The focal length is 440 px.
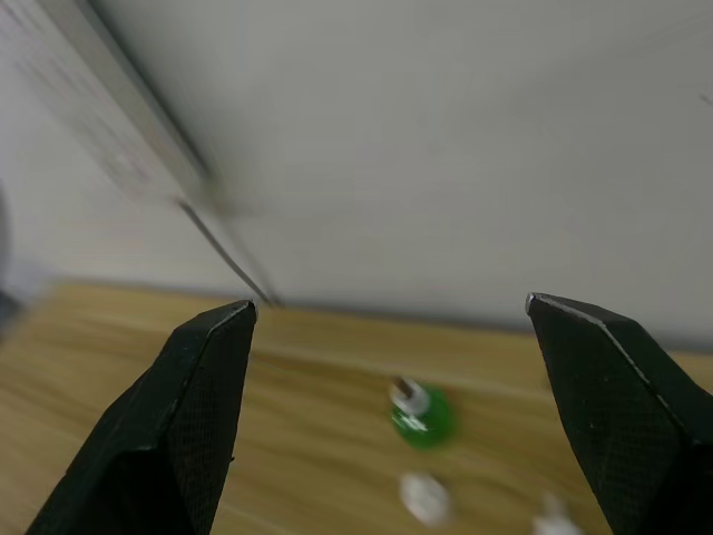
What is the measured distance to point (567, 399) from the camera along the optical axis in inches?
3.30

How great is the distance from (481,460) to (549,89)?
0.24 m

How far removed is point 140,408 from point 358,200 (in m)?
0.27

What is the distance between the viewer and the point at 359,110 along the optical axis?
0.840ft

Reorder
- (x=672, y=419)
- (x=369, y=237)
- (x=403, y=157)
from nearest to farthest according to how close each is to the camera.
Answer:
(x=672, y=419)
(x=403, y=157)
(x=369, y=237)

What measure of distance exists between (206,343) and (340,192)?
0.841ft

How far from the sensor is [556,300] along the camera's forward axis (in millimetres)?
94

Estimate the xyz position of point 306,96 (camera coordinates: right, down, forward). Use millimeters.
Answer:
(-30, -100, 261)

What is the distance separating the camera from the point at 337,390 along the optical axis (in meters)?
0.39

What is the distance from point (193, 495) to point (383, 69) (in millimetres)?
220

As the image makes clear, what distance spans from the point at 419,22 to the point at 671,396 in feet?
0.65

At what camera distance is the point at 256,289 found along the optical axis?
493 mm

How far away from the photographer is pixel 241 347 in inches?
3.62

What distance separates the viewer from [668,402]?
0.197 feet

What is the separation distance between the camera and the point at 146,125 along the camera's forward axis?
285 mm

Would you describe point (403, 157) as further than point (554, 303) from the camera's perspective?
Yes

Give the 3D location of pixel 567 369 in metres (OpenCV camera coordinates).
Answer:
(0.041, 0.021, 0.084)

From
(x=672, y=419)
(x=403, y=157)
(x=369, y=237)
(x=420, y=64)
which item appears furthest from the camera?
(x=369, y=237)

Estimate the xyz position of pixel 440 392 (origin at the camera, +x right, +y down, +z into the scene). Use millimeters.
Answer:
(57, 88, 295)

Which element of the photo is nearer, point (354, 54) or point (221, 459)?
point (221, 459)

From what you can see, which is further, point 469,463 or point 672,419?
point 469,463

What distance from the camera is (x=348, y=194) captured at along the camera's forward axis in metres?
0.32

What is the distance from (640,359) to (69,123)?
0.37 meters
